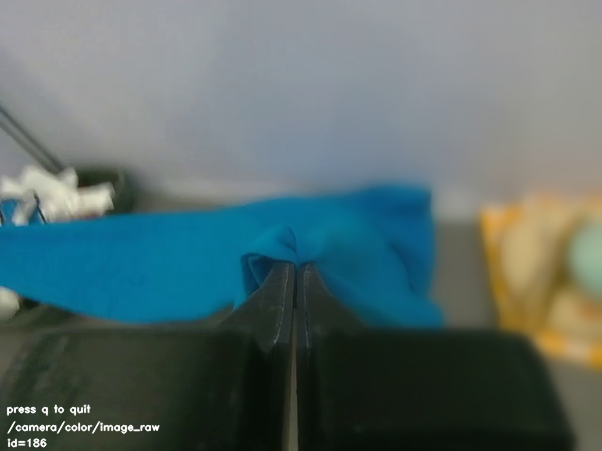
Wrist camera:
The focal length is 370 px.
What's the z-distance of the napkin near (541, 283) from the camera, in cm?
Roughly 45.2 centimeters.

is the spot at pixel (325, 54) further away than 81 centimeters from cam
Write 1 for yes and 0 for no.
0

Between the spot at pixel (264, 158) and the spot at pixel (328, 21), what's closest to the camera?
The spot at pixel (328, 21).

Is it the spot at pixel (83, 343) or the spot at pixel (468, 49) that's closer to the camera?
The spot at pixel (83, 343).

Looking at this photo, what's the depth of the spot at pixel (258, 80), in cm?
Roughly 50.5 centimeters.

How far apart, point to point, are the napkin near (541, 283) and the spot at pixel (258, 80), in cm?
Roughly 45.1 centimeters.

